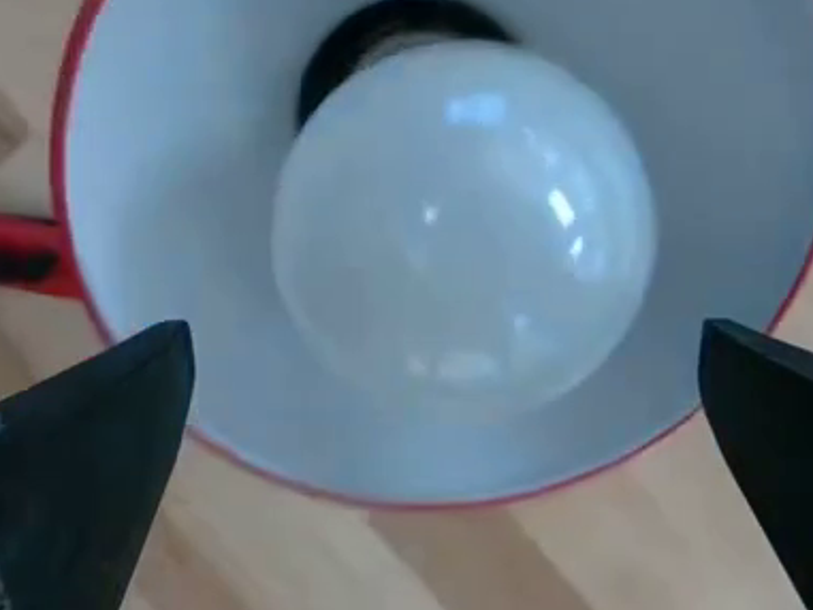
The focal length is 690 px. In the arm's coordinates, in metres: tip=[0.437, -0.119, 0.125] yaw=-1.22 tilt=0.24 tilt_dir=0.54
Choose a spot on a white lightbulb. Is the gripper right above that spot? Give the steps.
White lightbulb: at (466, 250)
Where the gripper would land: (447, 347)
Offset right in the picture ≈ 0.002 m
Offset up in the picture ≈ 0.016 m
Picture right, in the arm's axes = (cos(yaw), sin(yaw)) = (cos(-1.22), sin(-1.22)) = (0.344, -0.939)
Picture up, in the arm's axes = (-sin(yaw), cos(yaw)) = (0.939, 0.344)
Move = offset right * picture right + offset up * picture up = 0.002 * (0.344, -0.939) + 0.016 * (0.939, 0.344) = (0.016, 0.004) m
Target = tip + move = (0.437, -0.119) + (0.016, 0.004) = (0.453, -0.115) m
Length of the move = sqrt(0.016^2 + 0.004^2) = 0.016 m
Lined up (within 0.02 m)? 0.016 < 0.02, so yes
